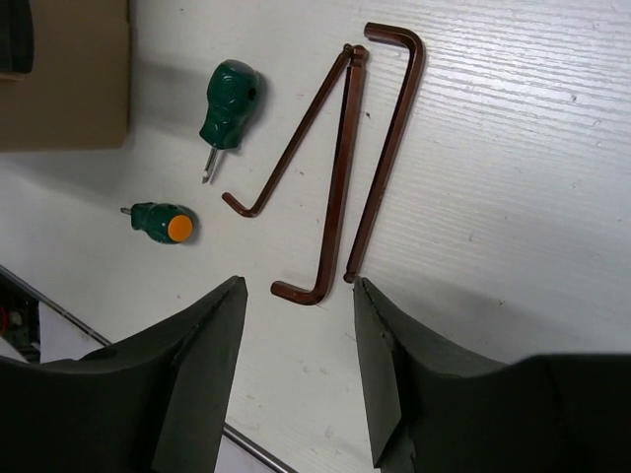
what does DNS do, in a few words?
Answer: Translates domain names to IP addresses
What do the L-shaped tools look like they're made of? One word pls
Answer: Metal
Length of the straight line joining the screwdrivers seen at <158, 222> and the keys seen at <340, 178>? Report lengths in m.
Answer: ~0.157 metres.
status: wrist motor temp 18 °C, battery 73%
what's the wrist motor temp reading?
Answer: The wrist motor temperature is 18 °C.
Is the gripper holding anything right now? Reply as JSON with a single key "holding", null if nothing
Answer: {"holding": null}
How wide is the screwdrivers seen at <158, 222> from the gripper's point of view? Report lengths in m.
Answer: ~0.030 metres.
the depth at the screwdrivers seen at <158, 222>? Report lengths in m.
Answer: ~0.312 metres.
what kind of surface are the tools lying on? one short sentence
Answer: They're lying on a pale, whitish tabletop.
